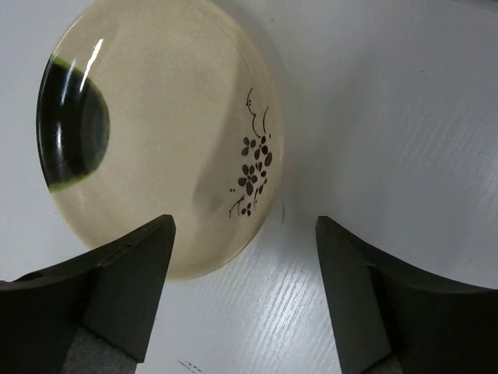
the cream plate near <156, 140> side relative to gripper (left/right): Left
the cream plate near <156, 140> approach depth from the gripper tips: 48 mm
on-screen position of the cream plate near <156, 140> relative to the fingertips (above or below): Above
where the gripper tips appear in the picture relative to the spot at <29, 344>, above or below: Above
